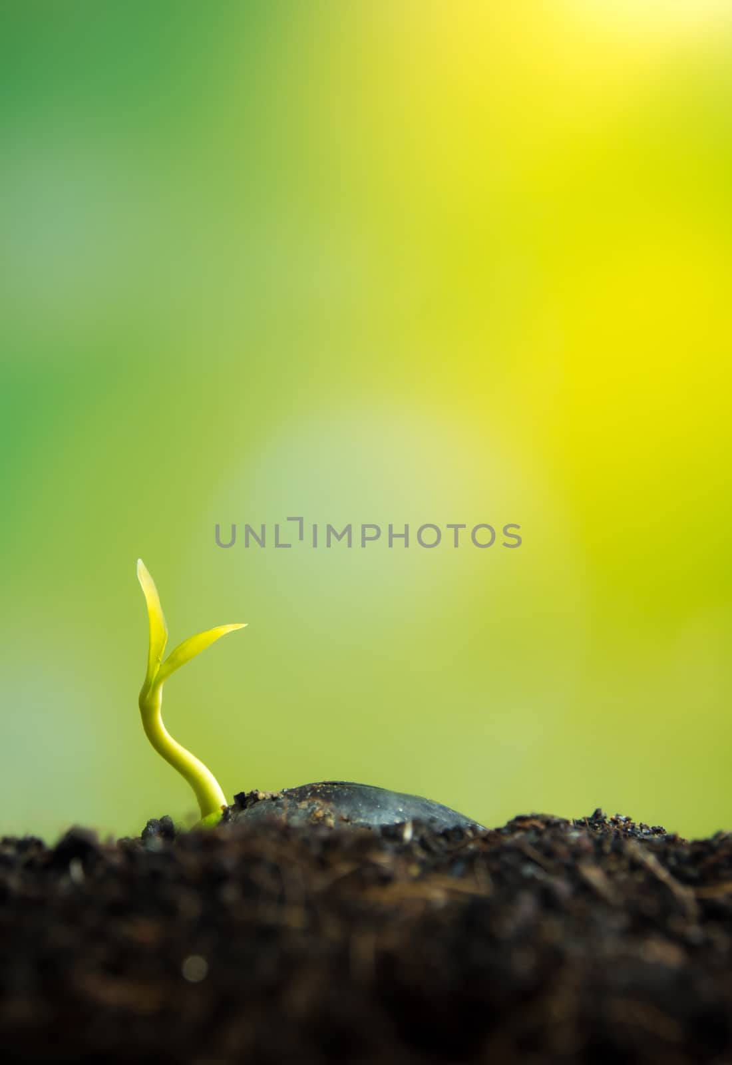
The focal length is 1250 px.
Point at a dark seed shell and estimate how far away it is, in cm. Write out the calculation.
Position in the image: (346, 807)
Opposite edges: (235, 800), (482, 825)
Size in pixels = √((482 - 235)² + (825 - 800)²) = 248 px
True size ≈ 2.1 cm
Depth = focal length · true size / size in pixels = 1250 · 2.1 / 248 = 10.6 cm
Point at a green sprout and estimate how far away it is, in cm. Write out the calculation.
Position in the image: (154, 699)
Opposite edges: (140, 558), (201, 823)
Size in pixels = √((201 - 140)² + (823 - 558)²) = 272 px
True size ≈ 2.4 cm
Depth = focal length · true size / size in pixels = 1250 · 2.4 / 272 = 11.0 cm
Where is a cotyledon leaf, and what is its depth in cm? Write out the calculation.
Position in the image: (154, 622)
Opposite edges: (140, 558), (151, 683)
Size in pixels = √((151 - 140)² + (683 - 558)²) = 125 px
True size ≈ 1.1 cm
Depth = focal length · true size / size in pixels = 1250 · 1.1 / 125 = 11.0 cm
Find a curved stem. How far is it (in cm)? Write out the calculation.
Position in the image: (179, 753)
Opposite edges: (140, 693), (219, 815)
Size in pixels = √((219 - 140)² + (815 - 693)²) = 145 px
True size ≈ 1.3 cm
Depth = focal length · true size / size in pixels = 1250 · 1.3 / 145 = 11.2 cm
